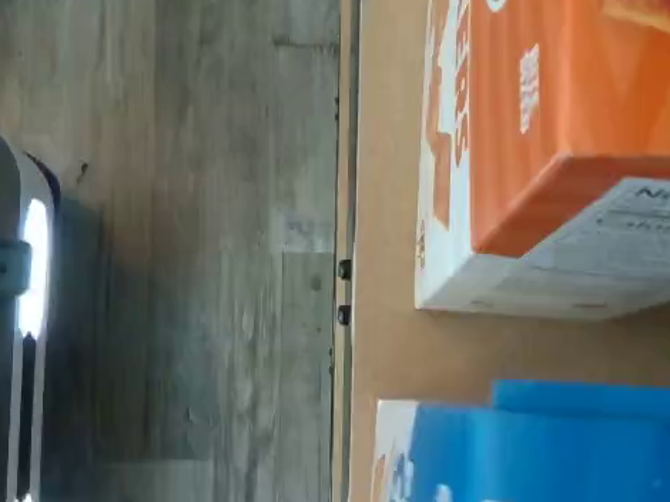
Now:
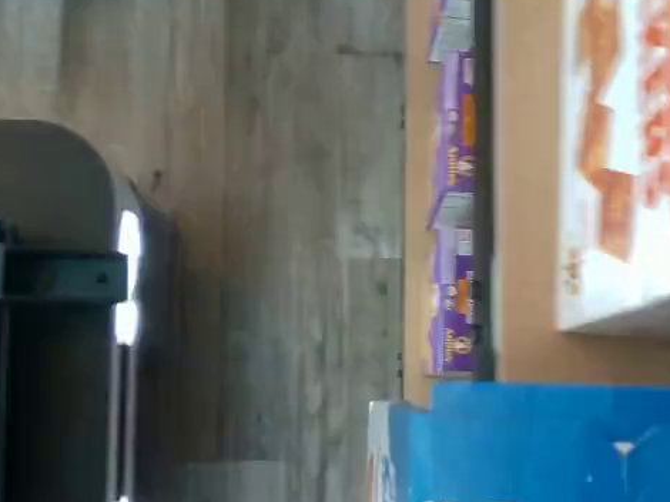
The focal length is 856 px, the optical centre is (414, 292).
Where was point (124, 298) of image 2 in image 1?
[27, 289]
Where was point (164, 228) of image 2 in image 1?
[88, 221]
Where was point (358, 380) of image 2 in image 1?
[290, 376]
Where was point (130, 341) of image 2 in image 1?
[36, 334]
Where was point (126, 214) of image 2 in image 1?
[33, 204]
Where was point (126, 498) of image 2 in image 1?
[30, 496]
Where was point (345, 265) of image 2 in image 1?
[279, 260]
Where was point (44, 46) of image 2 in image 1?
out of view
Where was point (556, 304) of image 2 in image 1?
[415, 281]
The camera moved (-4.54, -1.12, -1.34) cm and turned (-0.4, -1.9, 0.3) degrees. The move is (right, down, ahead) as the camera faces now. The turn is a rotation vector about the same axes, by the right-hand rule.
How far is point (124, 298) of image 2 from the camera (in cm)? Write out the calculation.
In image 1: (27, 289)
Lens distortion: small
Without the rotation = (27, 289) rotated by (0.4, 1.9, -0.3) degrees = (61, 285)
Disparity in x = 61 - 124 = -63 px
Pixels from centre = 61 - 414 = -353 px
Depth = (focal length * move right - pixels from centre * move ahead) / disparity = (856 * (-4.54) - (-353) * (-1.34)) / (-63) = (-3886.24 - 473.02) / (-63) = -4359.26 / (-63) = 69.2 cm
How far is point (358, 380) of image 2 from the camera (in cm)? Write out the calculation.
In image 1: (290, 376)
Lens distortion: small
Without the rotation = (290, 376) rotated by (0.4, 1.9, -0.3) degrees = (319, 370)
Disparity in x = 319 - 358 = -39 px
Pixels from centre = 319 - 414 = -95 px
Depth = (focal length * move right - pixels from centre * move ahead) / disparity = (856 * (-4.54) - (-95) * (-1.34)) / (-39) = (-3886.24 - 127.3) / (-39) = -4013.54 / (-39) = 102.9 cm
